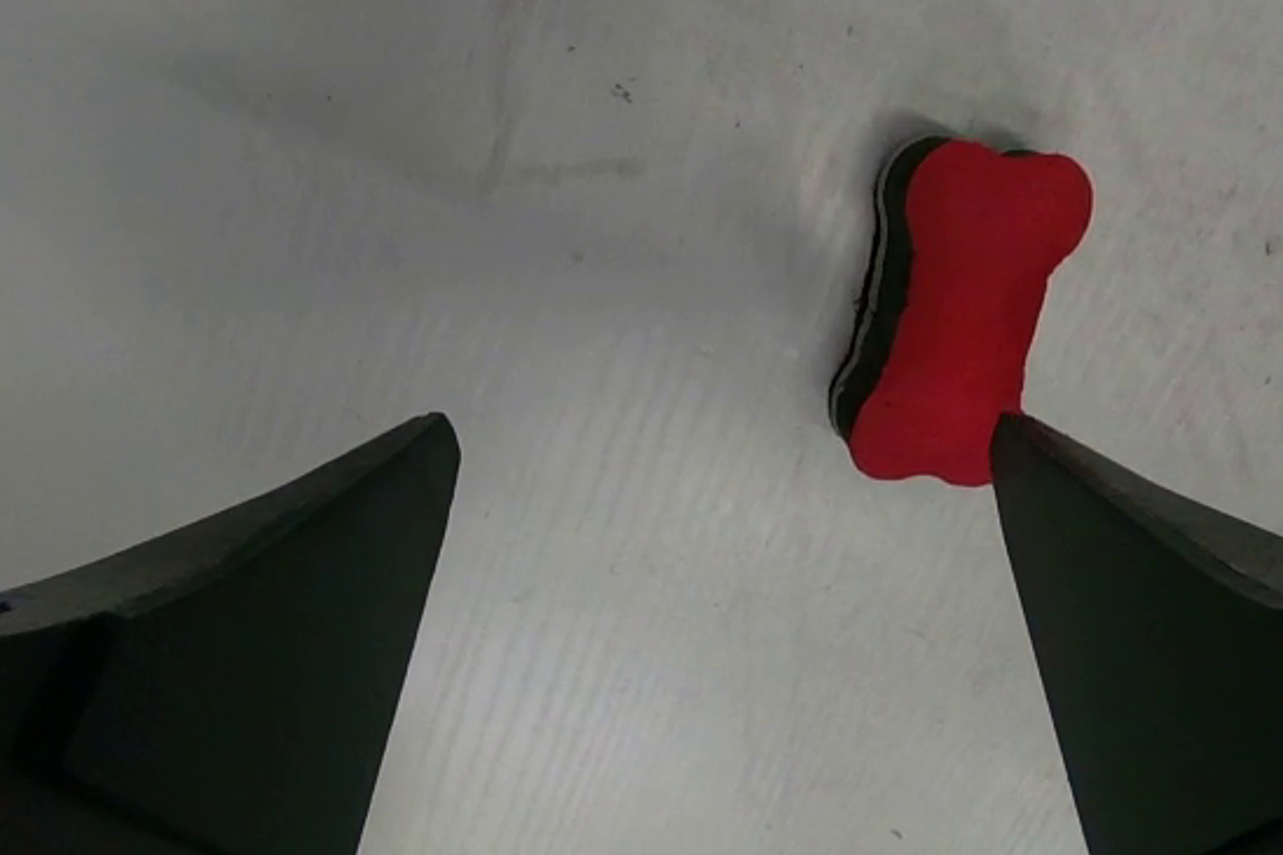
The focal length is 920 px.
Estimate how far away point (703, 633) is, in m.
0.219
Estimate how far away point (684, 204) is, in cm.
18.5
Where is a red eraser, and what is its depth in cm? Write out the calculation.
Location: (977, 223)
Edge pixels: (922, 474), (994, 151)
Span in the image = √((994 − 922)² + (474 − 151)²) = 331 px
Real span ≈ 6.8 cm
Distance from the camera = focal length × real span ÷ span in the image = 920 × 6.8 ÷ 331 = 18.9 cm
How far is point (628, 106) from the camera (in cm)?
17.7
